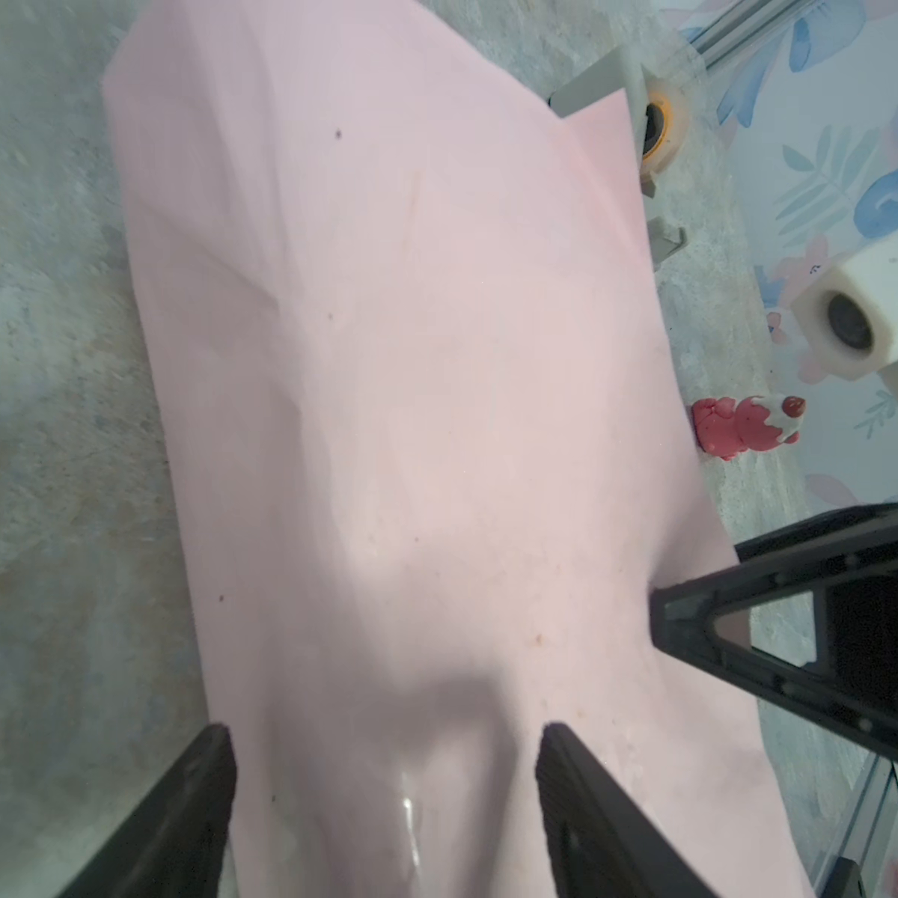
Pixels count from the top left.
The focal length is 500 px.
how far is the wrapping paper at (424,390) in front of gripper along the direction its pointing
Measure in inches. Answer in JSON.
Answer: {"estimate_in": 1.1}
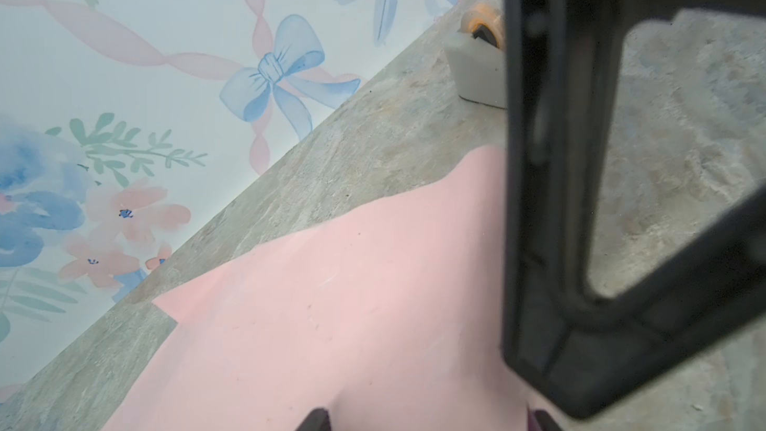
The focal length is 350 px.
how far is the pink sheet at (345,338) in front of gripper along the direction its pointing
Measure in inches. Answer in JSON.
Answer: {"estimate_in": 0.7}
